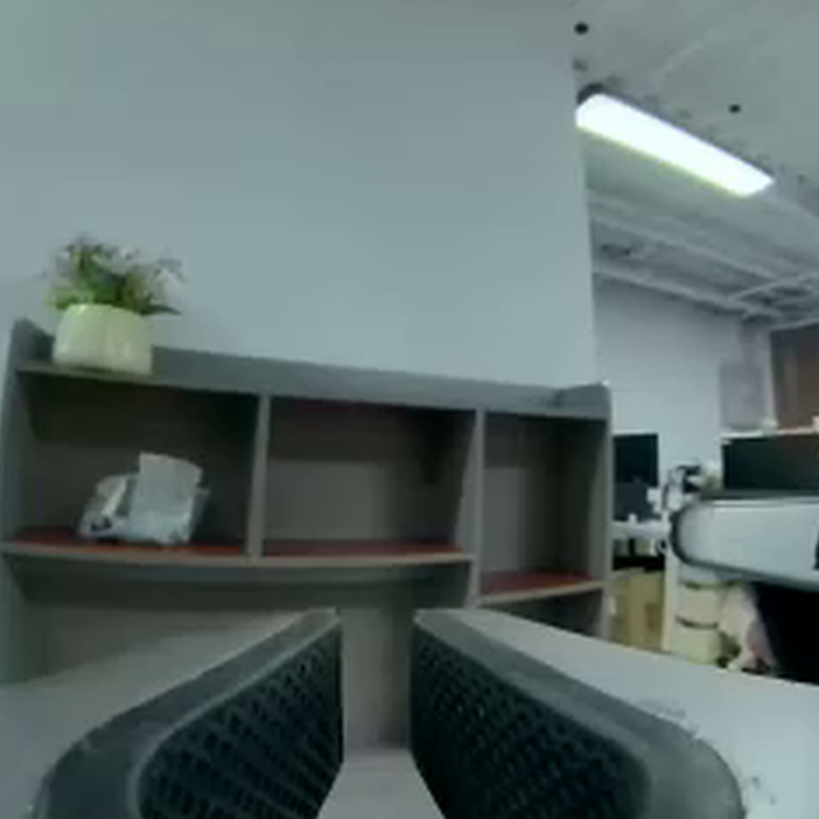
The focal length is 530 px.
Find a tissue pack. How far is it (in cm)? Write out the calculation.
Position in the image: (148, 502)
Endpoints: (91, 494), (203, 502)
Size in pixels = sqrt((203 - 91)^2 + (502 - 494)^2) = 112 px
Real size ≈ 14.0 cm
Depth = focal length * real size / size in pixels = 530 * 14.0 / 112 = 66.2 cm
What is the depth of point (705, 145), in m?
1.901
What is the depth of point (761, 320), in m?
4.790
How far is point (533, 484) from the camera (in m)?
0.893
